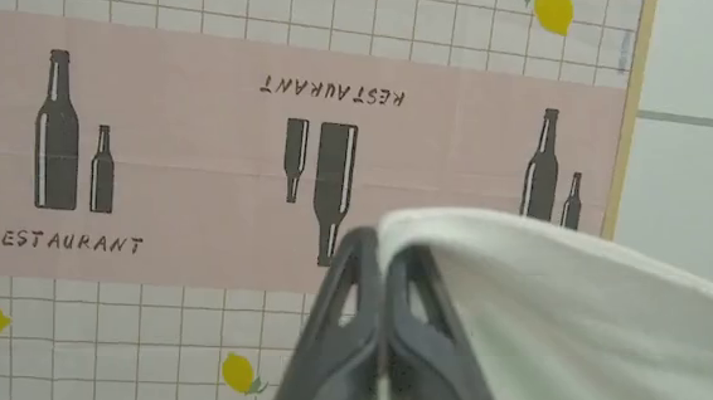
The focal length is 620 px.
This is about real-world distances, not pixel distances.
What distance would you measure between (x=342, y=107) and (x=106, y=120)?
0.274 m

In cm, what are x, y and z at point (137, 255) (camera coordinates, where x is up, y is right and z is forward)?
(-6.7, -26.4, 74.1)

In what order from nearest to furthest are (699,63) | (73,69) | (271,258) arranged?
1. (73,69)
2. (271,258)
3. (699,63)

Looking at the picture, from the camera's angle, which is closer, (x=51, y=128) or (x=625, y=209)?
(x=51, y=128)

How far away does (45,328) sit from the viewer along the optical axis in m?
0.739

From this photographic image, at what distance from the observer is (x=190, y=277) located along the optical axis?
0.758m

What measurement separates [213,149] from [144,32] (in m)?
0.152

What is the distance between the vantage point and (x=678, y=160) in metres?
1.050

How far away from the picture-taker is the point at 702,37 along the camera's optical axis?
3.326 feet

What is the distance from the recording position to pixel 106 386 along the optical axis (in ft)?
2.509

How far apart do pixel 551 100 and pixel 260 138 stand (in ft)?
1.236

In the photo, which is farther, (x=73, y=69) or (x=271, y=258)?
(x=271, y=258)

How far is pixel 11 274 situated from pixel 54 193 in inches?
4.43

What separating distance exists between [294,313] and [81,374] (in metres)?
0.272

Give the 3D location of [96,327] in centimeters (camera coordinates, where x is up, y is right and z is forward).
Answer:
(-15.6, -31.9, 74.9)

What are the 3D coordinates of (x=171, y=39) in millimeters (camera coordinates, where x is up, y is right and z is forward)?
(183, -210, 700)

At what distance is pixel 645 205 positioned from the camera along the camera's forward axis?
1.053m

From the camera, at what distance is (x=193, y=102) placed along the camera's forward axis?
719mm

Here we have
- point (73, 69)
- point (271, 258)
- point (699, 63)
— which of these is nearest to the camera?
point (73, 69)

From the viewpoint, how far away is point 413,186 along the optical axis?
0.787m

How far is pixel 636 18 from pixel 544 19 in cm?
12.9

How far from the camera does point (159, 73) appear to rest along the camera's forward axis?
0.705 m

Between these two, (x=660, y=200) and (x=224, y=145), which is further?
(x=660, y=200)
